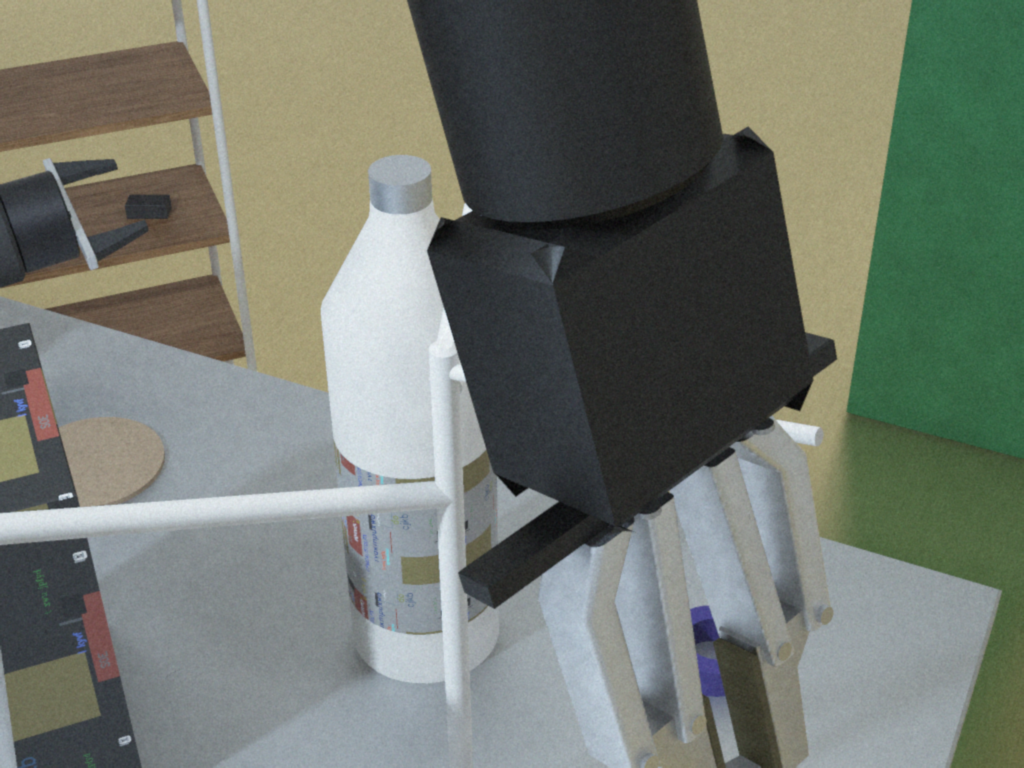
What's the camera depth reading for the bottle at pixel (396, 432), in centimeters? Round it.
76
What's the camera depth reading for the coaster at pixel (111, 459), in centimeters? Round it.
103
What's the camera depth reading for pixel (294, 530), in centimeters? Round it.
98
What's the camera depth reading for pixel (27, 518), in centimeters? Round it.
50
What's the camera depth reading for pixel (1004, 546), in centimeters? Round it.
233
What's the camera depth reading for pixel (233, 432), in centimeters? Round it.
106
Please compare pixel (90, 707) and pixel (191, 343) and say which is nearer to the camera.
pixel (90, 707)
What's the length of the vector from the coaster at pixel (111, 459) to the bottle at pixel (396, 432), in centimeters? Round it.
35
